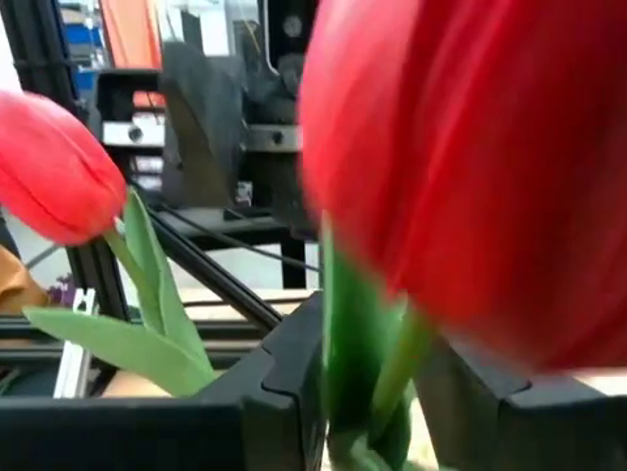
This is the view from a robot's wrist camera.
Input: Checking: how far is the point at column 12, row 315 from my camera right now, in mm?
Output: 584 millimeters.
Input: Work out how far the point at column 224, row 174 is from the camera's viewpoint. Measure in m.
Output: 0.145 meters.
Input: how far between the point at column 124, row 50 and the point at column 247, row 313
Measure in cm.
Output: 358.0 centimeters.
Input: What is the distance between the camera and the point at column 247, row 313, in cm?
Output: 45.3 centimeters.
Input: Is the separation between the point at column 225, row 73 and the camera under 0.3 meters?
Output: Yep.
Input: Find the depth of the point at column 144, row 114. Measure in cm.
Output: 19.3 centimeters.
